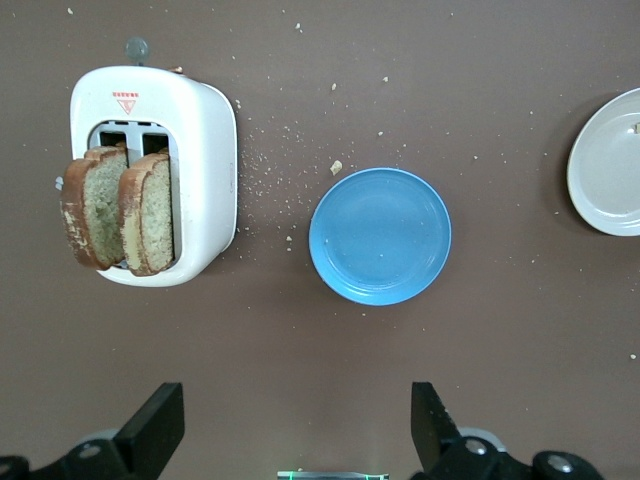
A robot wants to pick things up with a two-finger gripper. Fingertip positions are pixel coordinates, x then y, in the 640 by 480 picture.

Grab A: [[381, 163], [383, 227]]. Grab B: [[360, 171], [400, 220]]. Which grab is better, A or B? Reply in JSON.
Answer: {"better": "A", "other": "too_narrow"}

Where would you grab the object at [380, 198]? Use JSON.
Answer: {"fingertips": [[379, 163], [382, 227]]}

